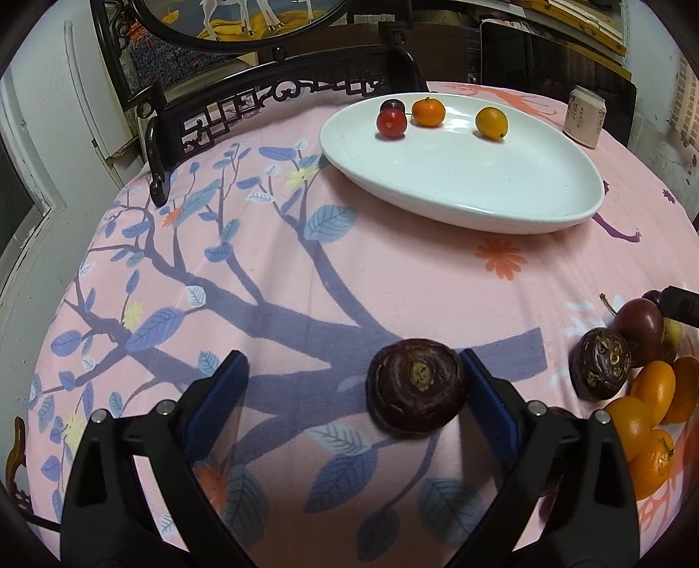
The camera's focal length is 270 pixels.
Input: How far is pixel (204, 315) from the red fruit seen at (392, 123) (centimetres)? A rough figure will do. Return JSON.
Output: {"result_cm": 22}
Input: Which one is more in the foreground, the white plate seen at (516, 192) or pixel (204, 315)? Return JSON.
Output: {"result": "pixel (204, 315)"}
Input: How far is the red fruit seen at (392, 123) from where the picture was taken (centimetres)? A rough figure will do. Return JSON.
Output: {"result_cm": 22}
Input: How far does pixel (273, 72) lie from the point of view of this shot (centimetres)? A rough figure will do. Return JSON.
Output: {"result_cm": 25}
